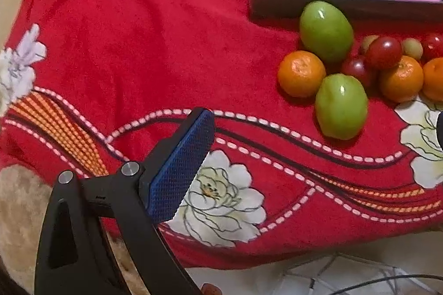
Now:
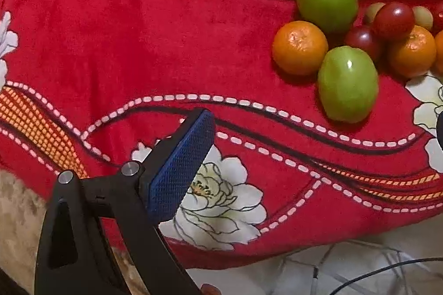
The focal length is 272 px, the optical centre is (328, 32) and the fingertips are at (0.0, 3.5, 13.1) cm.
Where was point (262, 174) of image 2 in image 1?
[264, 180]
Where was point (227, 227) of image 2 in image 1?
[231, 225]
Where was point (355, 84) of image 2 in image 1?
[347, 106]
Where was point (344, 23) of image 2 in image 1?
[340, 54]
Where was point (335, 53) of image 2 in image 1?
[330, 80]
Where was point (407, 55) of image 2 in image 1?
[396, 83]
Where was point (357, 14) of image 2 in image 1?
[352, 46]
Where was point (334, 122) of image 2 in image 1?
[328, 139]
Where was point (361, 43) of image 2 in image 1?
[355, 71]
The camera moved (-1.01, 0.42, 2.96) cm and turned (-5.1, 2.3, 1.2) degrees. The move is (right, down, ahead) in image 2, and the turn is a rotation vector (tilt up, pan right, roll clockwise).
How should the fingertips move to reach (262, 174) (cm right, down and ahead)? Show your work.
Same point in image 1: (264, 180)
Lens distortion: too large to triangulate
Depth ≈ 15.1 cm
Right of the camera ≈ -4.2 cm
Down from the camera ≈ 8.9 cm
Offset = (right, down, depth) - fingertips = (-4.2, 8.9, 15.1) - (0.0, 3.5, 13.1) = (-4.2, 5.4, 2.0) cm
Between the fingers? no
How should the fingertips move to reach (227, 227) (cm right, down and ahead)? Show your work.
Same point in image 1: (231, 225)
Lens distortion: too large to triangulate
Depth ≈ 13.8 cm
Right of the camera ≈ -6.8 cm
Down from the camera ≈ 13.0 cm
Offset = (right, down, depth) - fingertips = (-6.8, 13.0, 13.8) - (0.0, 3.5, 13.1) = (-6.8, 9.5, 0.7) cm
Between the fingers? no
